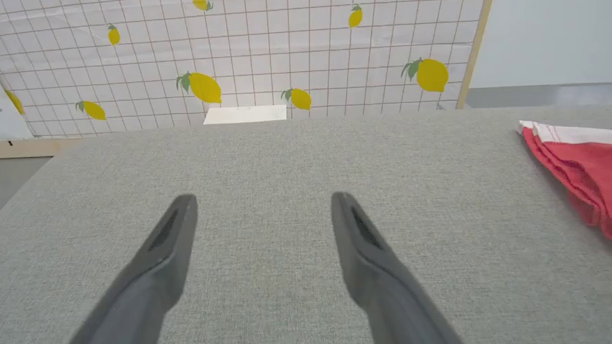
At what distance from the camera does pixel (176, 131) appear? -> 16.8 inches
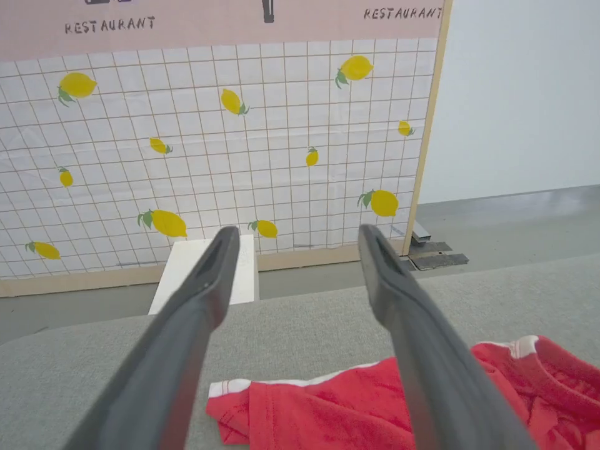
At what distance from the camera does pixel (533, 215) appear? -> 45.5 inches
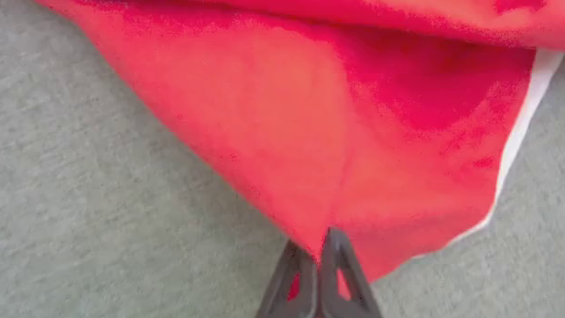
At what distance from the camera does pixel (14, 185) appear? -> 5.5 inches
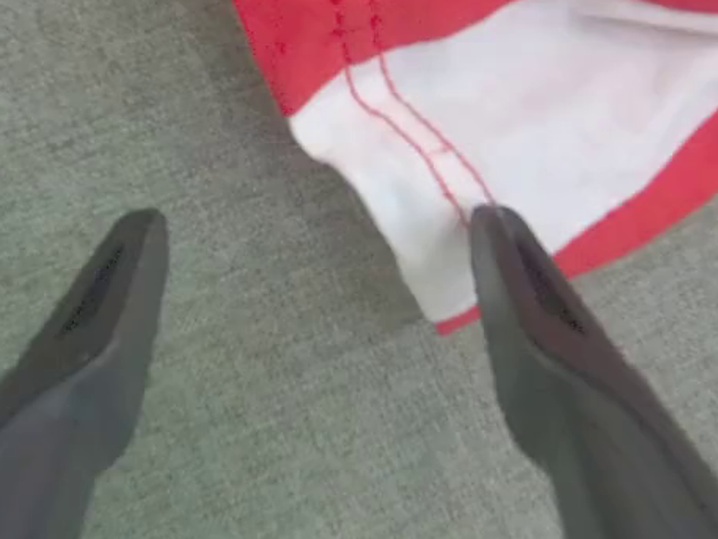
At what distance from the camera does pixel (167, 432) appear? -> 4.8 inches
